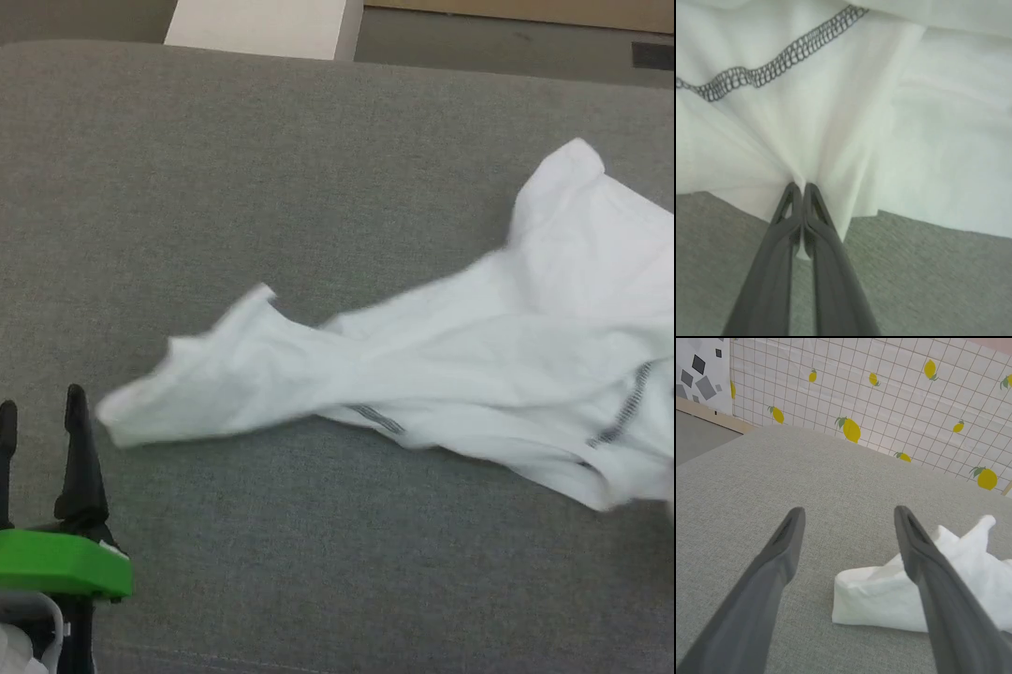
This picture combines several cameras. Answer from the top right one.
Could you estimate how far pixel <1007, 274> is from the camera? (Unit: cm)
The depth is 14.7 cm.

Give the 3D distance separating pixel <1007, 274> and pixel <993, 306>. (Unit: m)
Close to 0.020 m.

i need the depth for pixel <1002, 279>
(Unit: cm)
14.7 cm or so.

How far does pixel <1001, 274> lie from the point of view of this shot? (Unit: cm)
Its depth is about 14.5 cm.

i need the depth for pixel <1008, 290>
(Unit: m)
It's about 0.149 m away.

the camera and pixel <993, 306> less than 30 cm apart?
Yes.

